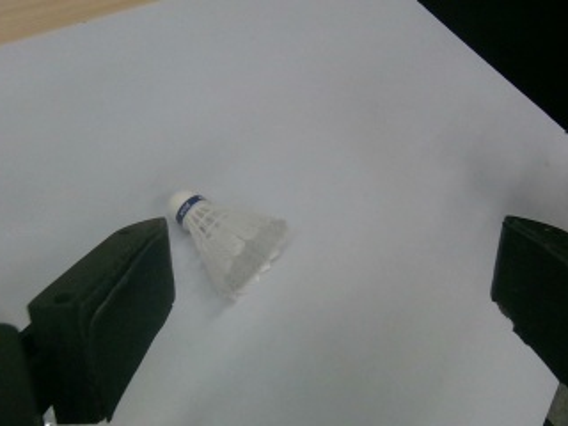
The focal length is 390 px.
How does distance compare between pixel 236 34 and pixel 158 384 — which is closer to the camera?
pixel 158 384

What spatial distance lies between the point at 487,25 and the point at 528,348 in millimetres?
558

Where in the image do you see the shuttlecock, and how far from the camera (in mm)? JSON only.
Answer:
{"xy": [229, 240], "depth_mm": 230}

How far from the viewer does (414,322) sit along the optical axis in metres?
0.30

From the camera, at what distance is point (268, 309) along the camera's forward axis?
0.27 metres

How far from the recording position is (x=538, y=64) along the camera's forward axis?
0.64m

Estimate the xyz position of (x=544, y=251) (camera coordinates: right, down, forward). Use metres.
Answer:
(0.053, 0.008, 0.077)

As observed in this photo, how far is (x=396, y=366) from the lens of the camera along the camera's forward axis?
0.919ft

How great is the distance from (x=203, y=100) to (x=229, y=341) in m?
0.20

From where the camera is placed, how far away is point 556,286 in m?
0.07

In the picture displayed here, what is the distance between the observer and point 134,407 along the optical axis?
223mm

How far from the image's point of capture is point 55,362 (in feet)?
0.20

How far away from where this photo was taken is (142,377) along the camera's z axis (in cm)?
23.1

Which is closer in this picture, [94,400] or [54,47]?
[94,400]

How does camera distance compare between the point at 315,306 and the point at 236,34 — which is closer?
the point at 315,306

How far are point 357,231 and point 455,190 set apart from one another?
0.13 m

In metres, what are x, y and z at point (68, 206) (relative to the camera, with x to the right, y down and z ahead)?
(-0.145, -0.004, 0.263)

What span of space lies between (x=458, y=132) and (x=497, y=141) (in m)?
0.05
